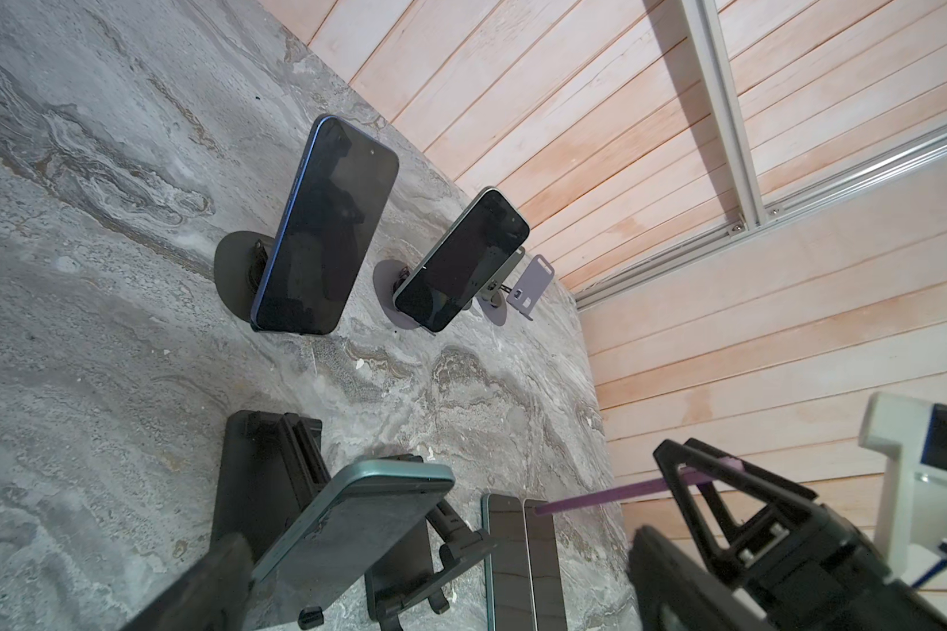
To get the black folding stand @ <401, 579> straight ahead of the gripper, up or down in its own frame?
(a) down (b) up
a
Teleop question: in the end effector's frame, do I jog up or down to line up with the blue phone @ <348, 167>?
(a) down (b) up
b
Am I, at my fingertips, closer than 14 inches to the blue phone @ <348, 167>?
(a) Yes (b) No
a
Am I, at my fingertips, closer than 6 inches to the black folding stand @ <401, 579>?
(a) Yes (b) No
b
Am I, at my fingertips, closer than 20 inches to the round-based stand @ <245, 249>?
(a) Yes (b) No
a
